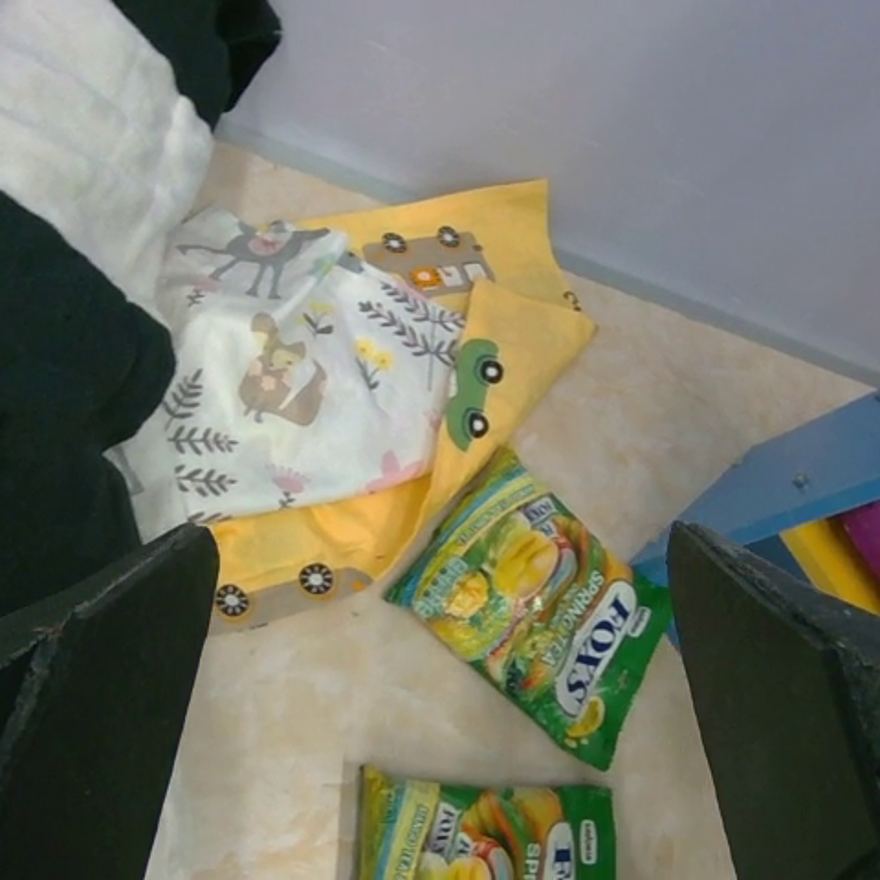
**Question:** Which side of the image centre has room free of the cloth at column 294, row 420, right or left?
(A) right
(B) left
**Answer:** (A) right

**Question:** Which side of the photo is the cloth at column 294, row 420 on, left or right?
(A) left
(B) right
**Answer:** (A) left

